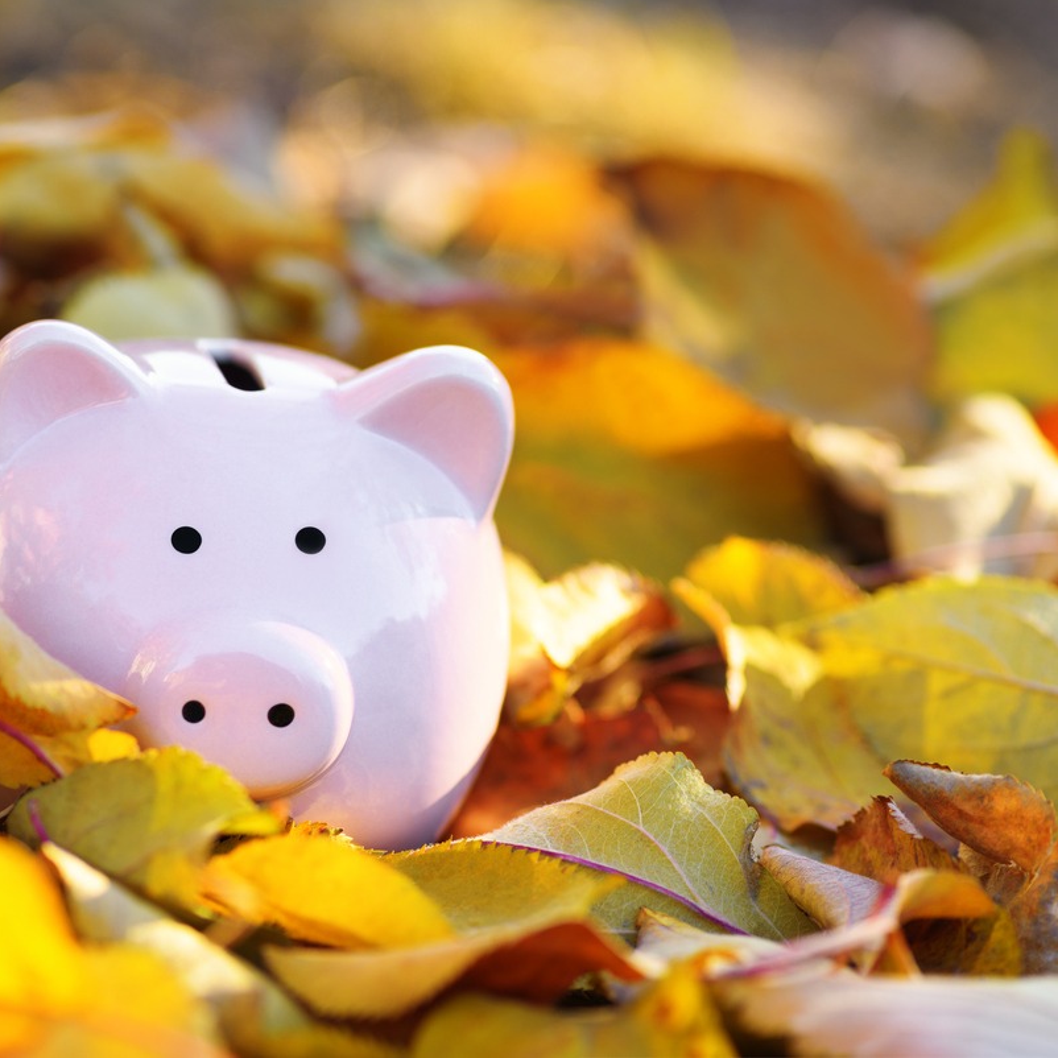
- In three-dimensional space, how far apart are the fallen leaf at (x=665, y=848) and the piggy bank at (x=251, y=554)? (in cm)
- Looks like 7.9 cm.
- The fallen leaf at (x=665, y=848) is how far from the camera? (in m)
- The fallen leaf at (x=665, y=848) sits about 0.341 m away.
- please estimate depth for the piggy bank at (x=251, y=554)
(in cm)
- Estimated at 34.0 cm.
